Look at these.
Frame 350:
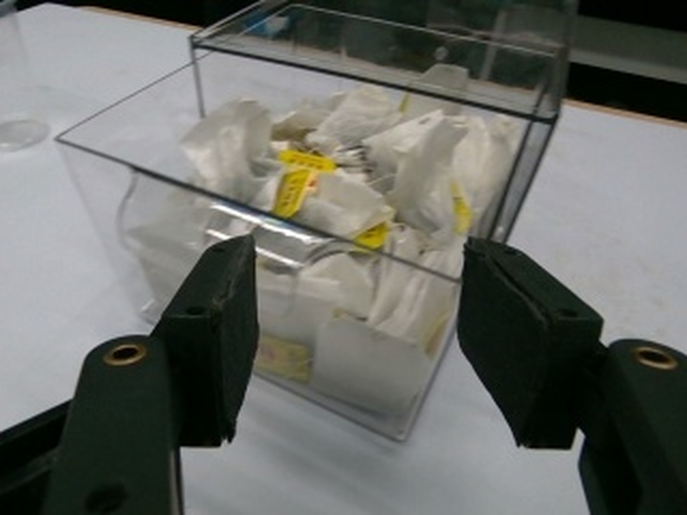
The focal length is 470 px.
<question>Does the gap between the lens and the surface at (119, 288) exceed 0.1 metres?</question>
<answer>yes</answer>
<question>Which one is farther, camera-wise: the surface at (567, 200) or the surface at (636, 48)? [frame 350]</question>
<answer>The surface at (636, 48), by depth.</answer>
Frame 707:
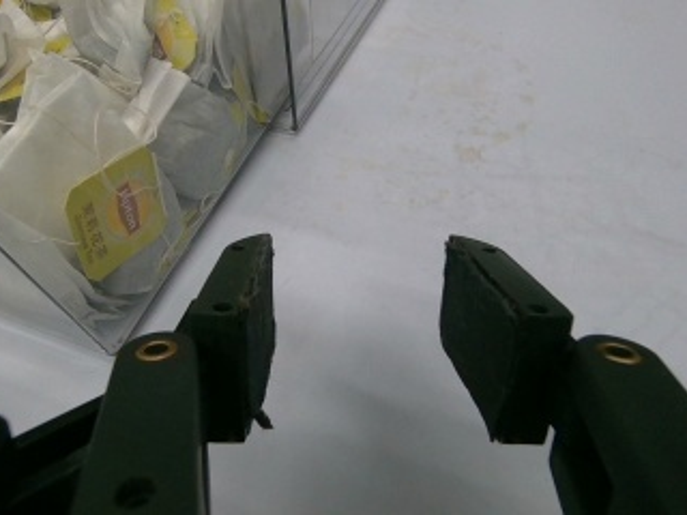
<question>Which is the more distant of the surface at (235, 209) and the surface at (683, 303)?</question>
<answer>The surface at (235, 209), I'd say.</answer>
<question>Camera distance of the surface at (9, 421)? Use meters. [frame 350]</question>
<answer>Roughly 0.19 metres from the viewpoint.</answer>
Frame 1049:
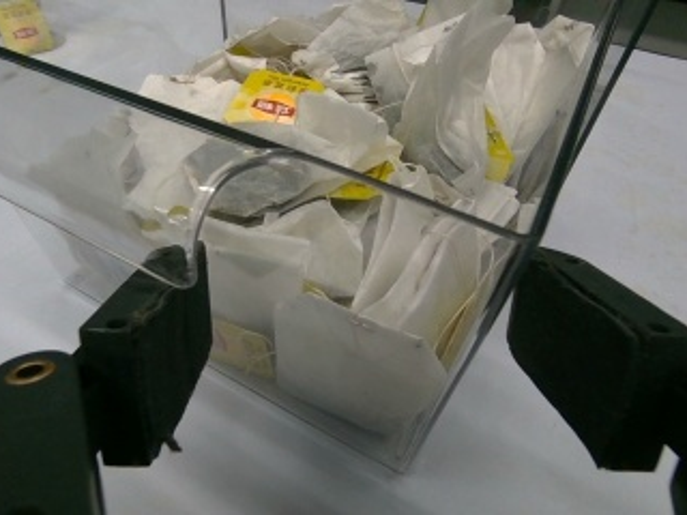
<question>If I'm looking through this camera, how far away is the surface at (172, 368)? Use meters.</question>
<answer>0.08 metres.</answer>
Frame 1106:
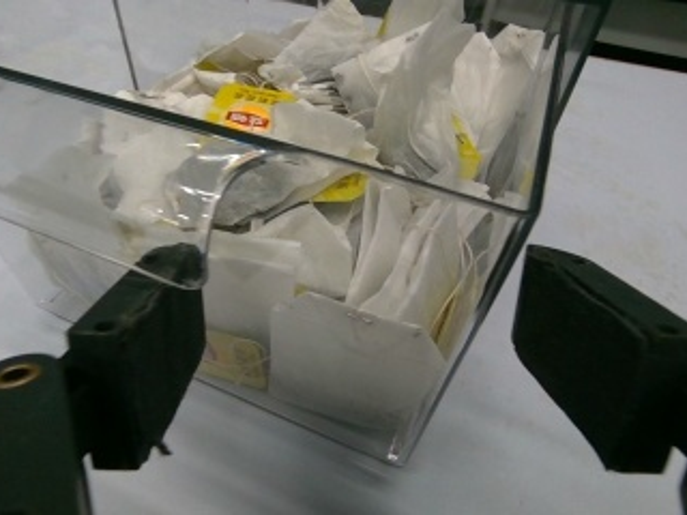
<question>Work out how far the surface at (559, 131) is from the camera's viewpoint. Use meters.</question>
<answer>Maybe 0.29 metres.</answer>
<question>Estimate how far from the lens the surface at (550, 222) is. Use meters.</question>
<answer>The depth is 0.23 metres.</answer>
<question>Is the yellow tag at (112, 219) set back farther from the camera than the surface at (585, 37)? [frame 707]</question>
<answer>no</answer>
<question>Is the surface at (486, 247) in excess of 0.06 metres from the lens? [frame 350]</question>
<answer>yes</answer>
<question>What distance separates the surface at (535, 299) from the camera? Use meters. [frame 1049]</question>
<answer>The depth is 0.09 metres.</answer>
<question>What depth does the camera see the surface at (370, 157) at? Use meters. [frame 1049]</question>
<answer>The surface at (370, 157) sits about 0.13 metres away.</answer>
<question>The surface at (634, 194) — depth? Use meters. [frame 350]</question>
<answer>It's 0.33 metres away.</answer>
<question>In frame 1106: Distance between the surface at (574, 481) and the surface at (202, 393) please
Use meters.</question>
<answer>My estimate is 0.12 metres.</answer>
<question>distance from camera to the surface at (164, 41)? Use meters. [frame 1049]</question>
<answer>It's about 0.33 metres away.</answer>
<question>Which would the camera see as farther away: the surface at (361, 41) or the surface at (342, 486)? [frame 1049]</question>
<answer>It's the surface at (361, 41).</answer>
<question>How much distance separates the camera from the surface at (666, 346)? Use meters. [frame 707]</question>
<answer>0.14 metres, roughly.</answer>
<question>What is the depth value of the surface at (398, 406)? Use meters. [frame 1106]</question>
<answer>Roughly 0.12 metres from the viewpoint.</answer>
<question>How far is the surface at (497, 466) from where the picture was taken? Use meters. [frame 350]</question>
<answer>The depth is 0.19 metres.</answer>
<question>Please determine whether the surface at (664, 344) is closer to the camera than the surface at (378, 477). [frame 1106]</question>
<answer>yes</answer>
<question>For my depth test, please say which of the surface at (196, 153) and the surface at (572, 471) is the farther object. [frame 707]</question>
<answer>The surface at (196, 153), it's more distant.</answer>
